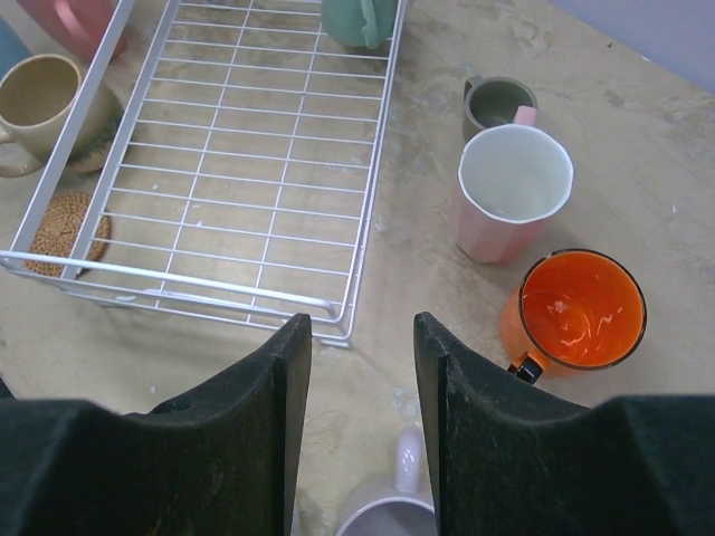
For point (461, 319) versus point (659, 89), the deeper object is point (659, 89).
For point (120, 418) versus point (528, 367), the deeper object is point (528, 367).
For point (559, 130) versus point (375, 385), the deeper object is point (559, 130).
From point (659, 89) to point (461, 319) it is 34cm.
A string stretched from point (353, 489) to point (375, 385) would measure 9cm.
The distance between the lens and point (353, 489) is 36cm.
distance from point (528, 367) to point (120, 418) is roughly 30cm
